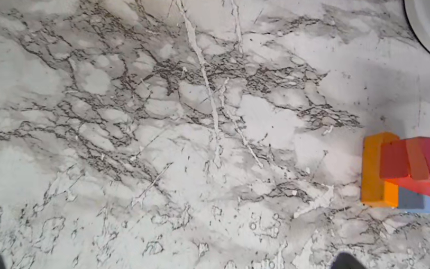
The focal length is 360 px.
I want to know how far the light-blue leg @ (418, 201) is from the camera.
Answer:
34.5 cm.
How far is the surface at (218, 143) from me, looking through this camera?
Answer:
31.5 cm.
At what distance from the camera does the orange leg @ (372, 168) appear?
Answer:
34.9 cm.
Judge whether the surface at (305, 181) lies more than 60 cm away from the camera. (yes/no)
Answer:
No.
